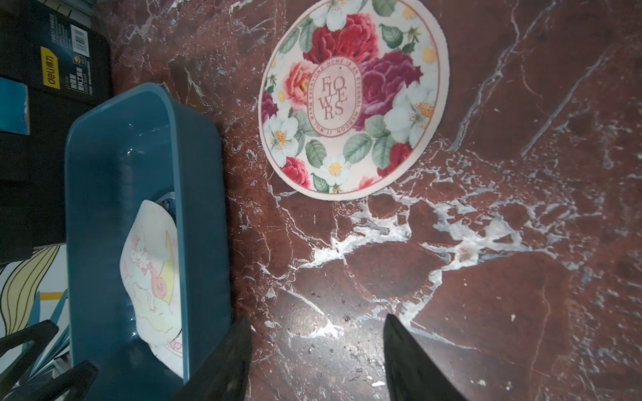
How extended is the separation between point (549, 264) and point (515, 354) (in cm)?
6.2

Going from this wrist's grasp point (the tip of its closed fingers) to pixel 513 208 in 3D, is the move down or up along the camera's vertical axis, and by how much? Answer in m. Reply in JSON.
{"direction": "up", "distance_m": 0.043}

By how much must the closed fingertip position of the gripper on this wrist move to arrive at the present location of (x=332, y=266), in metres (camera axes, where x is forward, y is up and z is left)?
(0.118, -0.011, -0.016)

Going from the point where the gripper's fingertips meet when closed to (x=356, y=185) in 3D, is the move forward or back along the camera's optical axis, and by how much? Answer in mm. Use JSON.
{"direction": "forward", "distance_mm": 105}

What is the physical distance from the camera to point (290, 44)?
0.230m

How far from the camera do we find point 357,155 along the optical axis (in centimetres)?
20.0

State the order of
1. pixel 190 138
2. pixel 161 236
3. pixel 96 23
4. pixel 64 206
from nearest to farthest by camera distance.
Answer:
pixel 190 138 → pixel 161 236 → pixel 64 206 → pixel 96 23

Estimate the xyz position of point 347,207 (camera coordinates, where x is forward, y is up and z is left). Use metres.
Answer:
(0.207, -0.009, -0.030)

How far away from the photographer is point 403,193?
0.185 m

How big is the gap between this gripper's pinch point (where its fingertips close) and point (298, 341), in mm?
161

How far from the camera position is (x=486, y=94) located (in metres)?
0.160

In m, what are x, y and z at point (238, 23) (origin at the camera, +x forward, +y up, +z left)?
(0.264, 0.190, 0.090)

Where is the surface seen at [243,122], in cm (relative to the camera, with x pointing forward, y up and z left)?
(26.1, 8.1, 8.2)

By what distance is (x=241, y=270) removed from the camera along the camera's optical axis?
0.866 feet

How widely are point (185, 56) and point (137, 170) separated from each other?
6.95 inches

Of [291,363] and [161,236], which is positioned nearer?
[291,363]

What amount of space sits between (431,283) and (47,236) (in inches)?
17.95

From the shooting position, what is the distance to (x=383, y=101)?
0.190 m

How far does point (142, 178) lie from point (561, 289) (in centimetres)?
47.4

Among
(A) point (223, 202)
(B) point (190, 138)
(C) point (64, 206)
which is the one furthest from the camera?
(C) point (64, 206)

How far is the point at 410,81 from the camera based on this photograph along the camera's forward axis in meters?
0.180

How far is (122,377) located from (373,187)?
1.404ft

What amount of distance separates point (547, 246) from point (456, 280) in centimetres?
5.8

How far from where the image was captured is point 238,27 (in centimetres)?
26.3

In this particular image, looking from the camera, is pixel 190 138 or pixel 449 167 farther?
pixel 190 138

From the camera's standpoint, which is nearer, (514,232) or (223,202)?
(514,232)

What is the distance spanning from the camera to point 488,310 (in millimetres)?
161
